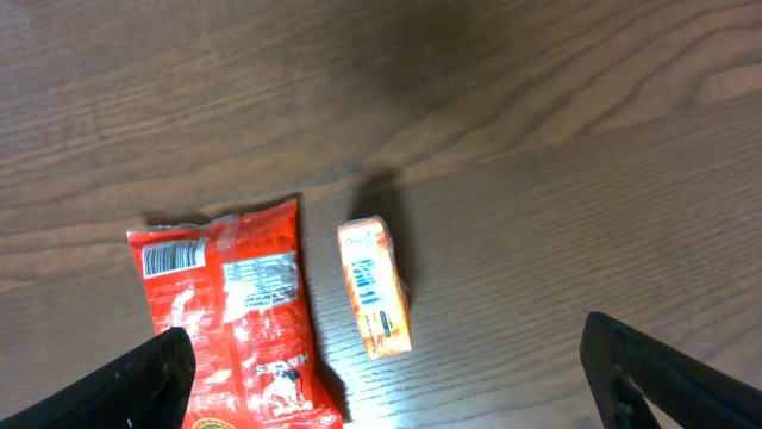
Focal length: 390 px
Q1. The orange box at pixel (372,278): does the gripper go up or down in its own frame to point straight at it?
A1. In the gripper's own frame, pointing straight at the orange box at pixel (372,278) requires the gripper to move down.

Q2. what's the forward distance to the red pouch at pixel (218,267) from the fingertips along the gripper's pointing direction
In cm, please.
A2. 12.5 cm along the approach axis.

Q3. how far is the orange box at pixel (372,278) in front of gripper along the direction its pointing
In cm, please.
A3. Close to 10.3 cm.

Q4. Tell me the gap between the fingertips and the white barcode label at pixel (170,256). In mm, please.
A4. 189 mm from the fingertips.

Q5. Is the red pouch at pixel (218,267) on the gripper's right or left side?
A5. Left, as far as I can tell.

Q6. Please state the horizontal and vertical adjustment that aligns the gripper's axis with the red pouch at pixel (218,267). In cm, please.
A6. Aligning the claw with the red pouch at pixel (218,267) in the gripper frame takes 9.6 cm to the left and 5.5 cm down.

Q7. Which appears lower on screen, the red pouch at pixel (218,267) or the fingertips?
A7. The fingertips are lower in the image.

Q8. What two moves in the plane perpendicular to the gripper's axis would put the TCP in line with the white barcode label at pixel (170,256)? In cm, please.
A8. It's 12.7 cm to the left and 5.1 cm down in the gripper's frame.

